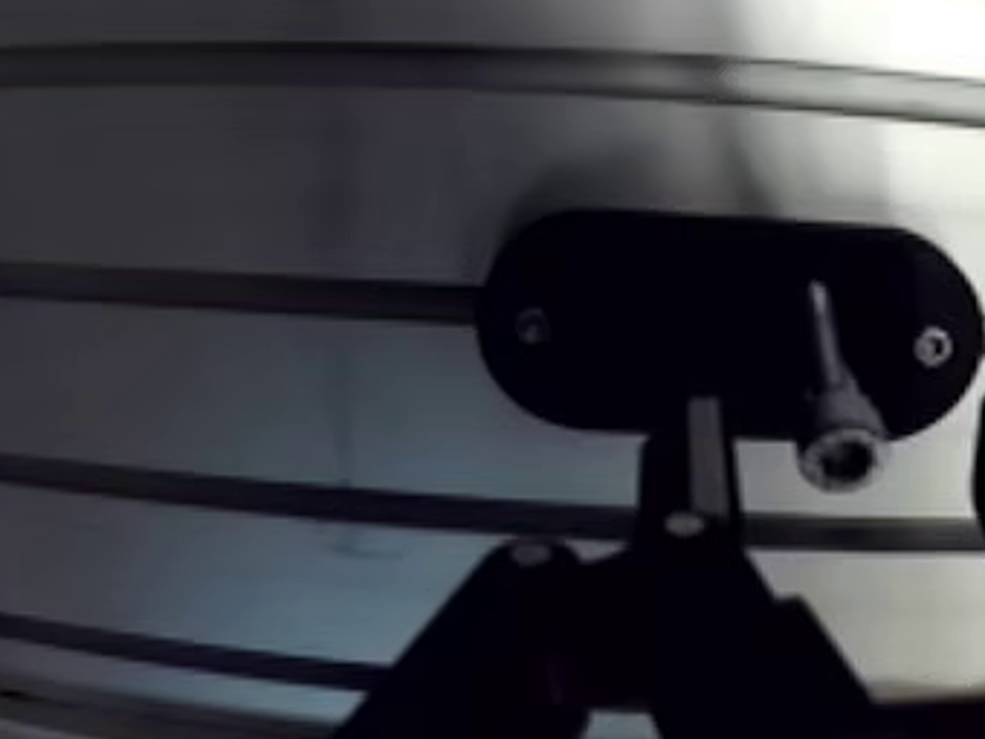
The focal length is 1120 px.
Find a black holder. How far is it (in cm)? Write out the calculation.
Location: (731, 320)
Edges: (477, 333), (977, 365)
Size in pixels = √((977 − 477)² + (365 − 333)²) = 501 px
True size ≈ 10.3 cm
Depth = focal length × true size / size in pixels = 1120 × 10.3 / 501 = 23.0 cm
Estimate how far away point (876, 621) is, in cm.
26.0
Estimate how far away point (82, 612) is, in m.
0.257
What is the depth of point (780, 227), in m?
0.222
